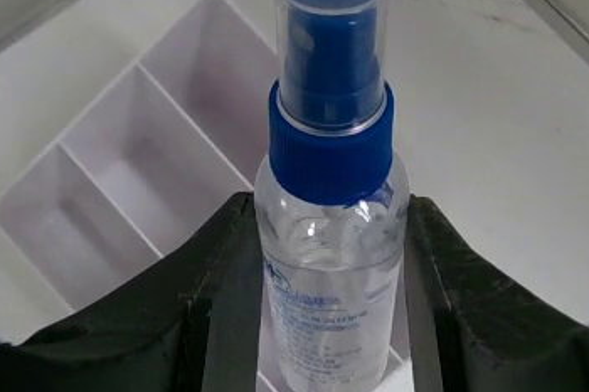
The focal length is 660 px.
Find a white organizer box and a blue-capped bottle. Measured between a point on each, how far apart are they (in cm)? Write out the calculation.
White organizer box: at (153, 165), depth ≈ 40.9 cm
Blue-capped bottle: at (330, 194), depth ≈ 12.3 cm
Difference in the image plane ≈ 12.6 cm
Depth difference = 40.9 − 12.3 = 28.6 cm
Straight-line distance = √(difference in the image plane² + depth difference²) = √(12.6² + 28.6²) = 31.3 cm
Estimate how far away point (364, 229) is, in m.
0.132
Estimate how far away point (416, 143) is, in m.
0.460
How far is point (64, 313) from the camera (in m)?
0.377
